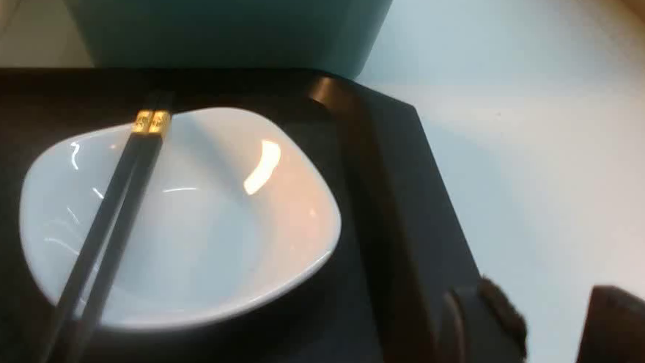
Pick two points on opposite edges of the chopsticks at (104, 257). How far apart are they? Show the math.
True size ≈ 1.6 cm
Opposite edges: (81, 248), (119, 263)
Size in pixels = √((119 - 81)² + (263 - 248)²) = 41 px
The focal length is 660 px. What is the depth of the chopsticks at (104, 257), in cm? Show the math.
Depth = focal length · true size / size in pixels = 660 · 1.6 / 41 = 25.8 cm
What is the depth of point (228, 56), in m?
0.397
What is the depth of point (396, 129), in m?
0.333
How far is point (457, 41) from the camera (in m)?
0.469
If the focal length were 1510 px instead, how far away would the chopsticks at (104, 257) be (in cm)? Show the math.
Depth = focal length · true size / size in pixels = 1510 · 1.6 / 41 = 58.9 cm
